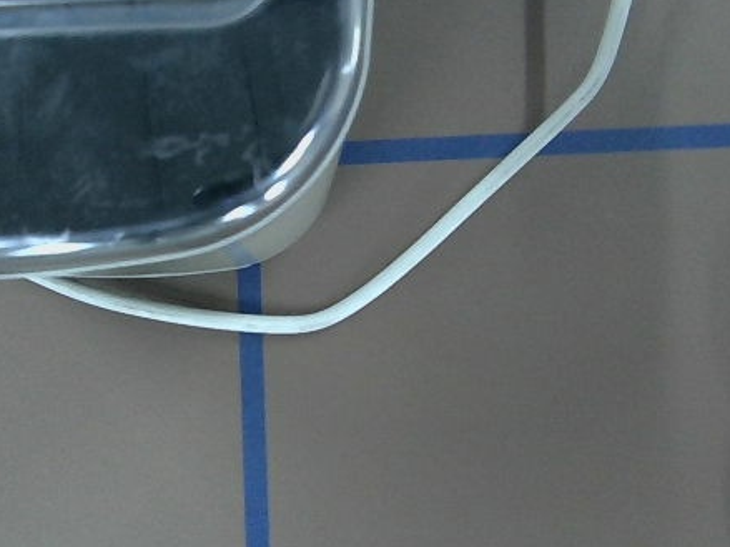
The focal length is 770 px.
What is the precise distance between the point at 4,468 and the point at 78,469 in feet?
0.10

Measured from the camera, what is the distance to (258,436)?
1.063 ft

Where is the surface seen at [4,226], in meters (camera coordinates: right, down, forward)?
(-0.068, -0.009, 0.140)

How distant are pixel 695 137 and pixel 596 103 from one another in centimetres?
4.4

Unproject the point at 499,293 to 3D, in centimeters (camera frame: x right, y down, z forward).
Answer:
(5.7, 0.8, 33.2)

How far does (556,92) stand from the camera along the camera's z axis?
13.12 inches

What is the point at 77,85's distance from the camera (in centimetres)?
14.0

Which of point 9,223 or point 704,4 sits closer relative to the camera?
point 9,223

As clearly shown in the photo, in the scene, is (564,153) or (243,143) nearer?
(243,143)

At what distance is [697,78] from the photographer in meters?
0.34

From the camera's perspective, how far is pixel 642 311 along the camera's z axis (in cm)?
33.6

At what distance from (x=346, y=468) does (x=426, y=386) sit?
0.05 m

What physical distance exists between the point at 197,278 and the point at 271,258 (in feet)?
0.11

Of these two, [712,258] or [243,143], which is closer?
[243,143]

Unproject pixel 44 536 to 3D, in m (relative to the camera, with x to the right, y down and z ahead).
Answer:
(-0.135, 0.110, 0.317)

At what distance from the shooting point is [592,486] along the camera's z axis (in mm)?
334

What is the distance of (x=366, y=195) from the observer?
0.33 meters

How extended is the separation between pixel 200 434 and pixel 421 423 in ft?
0.31

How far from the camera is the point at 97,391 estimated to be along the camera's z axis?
319mm

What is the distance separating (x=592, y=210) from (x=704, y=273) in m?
0.05

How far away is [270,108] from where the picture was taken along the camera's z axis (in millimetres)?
143
